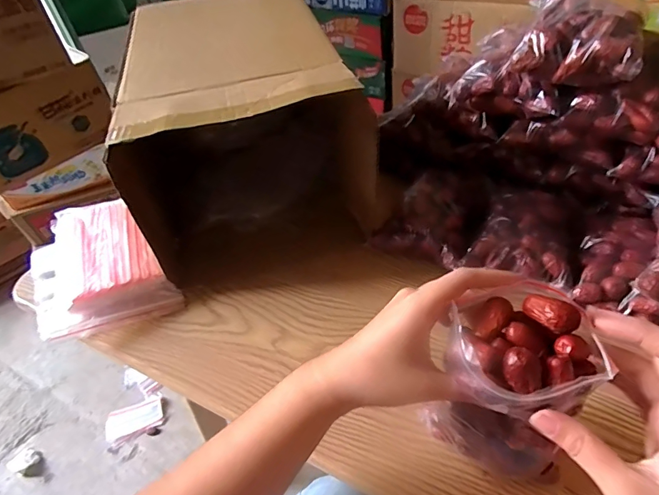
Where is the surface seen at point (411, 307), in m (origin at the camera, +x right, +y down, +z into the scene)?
(0.057, 0.042, 0.296)

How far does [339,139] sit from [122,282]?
0.335 metres

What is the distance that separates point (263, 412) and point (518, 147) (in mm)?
427

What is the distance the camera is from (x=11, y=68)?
40.91 inches

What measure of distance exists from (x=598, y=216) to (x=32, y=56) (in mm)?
1245

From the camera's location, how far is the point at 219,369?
18.34 inches

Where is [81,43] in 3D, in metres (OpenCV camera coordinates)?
(-0.619, -0.511, 1.105)

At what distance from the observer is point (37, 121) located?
1115mm

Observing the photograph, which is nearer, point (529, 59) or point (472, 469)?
point (472, 469)

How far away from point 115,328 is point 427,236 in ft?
1.253

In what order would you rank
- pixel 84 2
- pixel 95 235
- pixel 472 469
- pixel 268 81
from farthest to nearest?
pixel 84 2 > pixel 95 235 > pixel 268 81 > pixel 472 469

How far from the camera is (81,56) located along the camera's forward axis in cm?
113.6

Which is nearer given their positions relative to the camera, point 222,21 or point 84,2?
point 222,21

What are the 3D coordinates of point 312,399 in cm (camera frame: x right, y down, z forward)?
(-1.1, 10.4, 29.3)

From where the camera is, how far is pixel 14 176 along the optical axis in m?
1.151

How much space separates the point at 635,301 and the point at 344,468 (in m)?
0.323

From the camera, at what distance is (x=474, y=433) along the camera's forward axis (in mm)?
323

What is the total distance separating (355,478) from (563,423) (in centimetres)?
20.9

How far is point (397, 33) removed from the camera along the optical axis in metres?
1.195

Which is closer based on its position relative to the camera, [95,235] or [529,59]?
[529,59]

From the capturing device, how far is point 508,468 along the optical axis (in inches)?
13.59

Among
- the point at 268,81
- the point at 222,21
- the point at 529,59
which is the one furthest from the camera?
the point at 222,21

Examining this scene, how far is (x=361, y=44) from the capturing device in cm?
130.0
